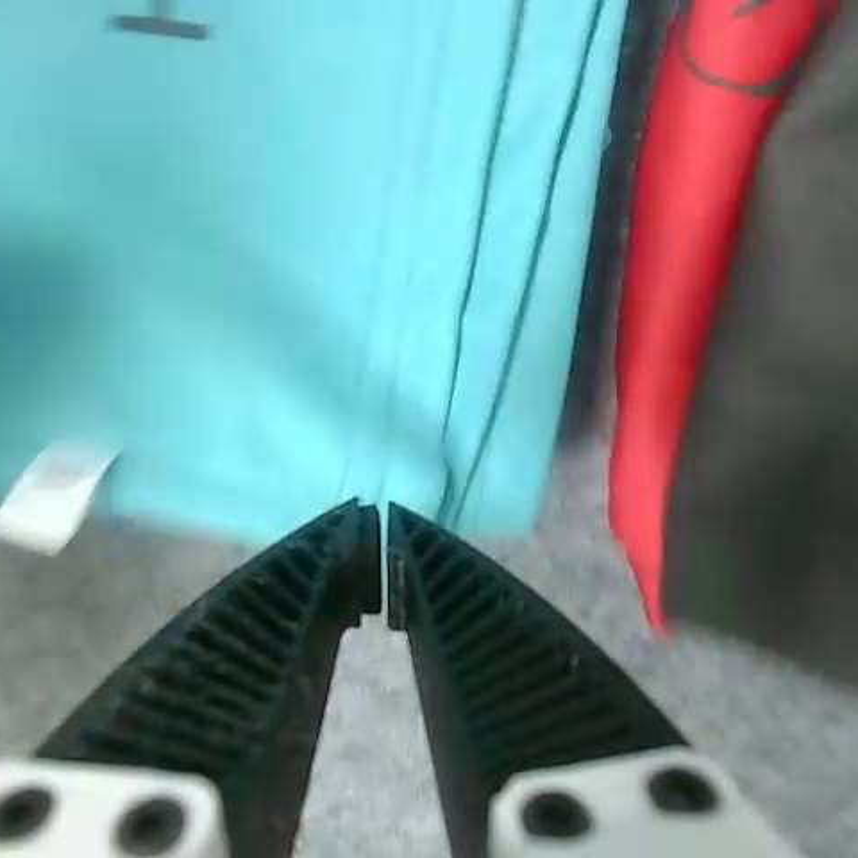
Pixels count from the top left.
Query: How long would a straight line from the white label at pixel (42, 513) to the teal shirt at pixel (261, 249) be? I need it in cm. Reply in plain English.
Result: Taking depth into account, the white label at pixel (42, 513) and the teal shirt at pixel (261, 249) are 8.2 cm apart.
